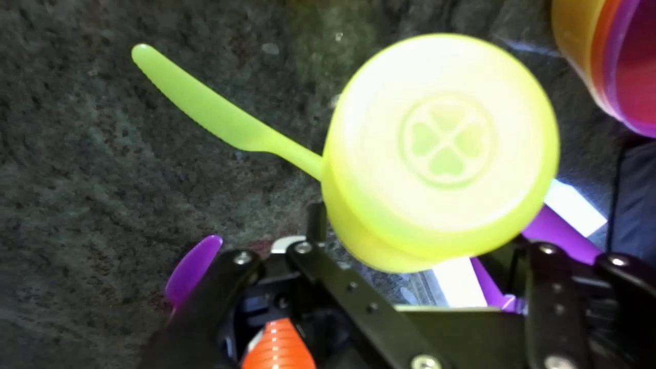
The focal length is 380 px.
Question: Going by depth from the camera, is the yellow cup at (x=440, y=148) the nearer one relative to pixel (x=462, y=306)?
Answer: yes

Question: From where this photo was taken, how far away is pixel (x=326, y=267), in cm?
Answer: It's 10.9cm away.

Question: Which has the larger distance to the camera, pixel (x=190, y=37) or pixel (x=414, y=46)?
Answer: I'd go with pixel (x=190, y=37).

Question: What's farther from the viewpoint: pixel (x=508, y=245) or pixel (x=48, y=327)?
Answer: Pixel (x=48, y=327), I'd say.

